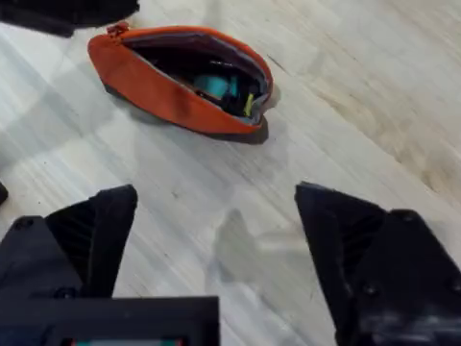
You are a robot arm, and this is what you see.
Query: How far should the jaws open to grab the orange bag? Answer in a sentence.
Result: Edge to edge, the orange bag spans 10.6 cm.
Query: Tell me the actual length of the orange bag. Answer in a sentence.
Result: Judging from the image, the orange bag is about 22.1 cm long.
